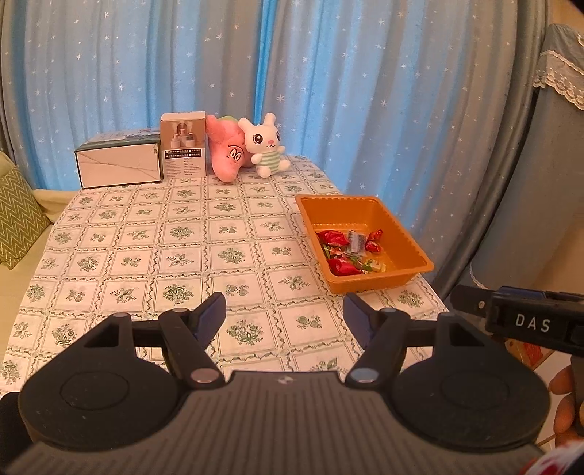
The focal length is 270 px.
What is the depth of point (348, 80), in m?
0.913
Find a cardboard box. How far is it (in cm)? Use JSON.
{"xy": [183, 136], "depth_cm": 71.3}
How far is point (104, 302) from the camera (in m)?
0.382
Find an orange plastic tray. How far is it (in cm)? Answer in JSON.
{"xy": [364, 215], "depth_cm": 66.0}
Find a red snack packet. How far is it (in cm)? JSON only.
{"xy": [333, 238], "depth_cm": 55.3}
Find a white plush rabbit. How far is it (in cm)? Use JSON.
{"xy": [262, 139], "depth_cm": 76.7}
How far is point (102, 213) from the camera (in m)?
0.583
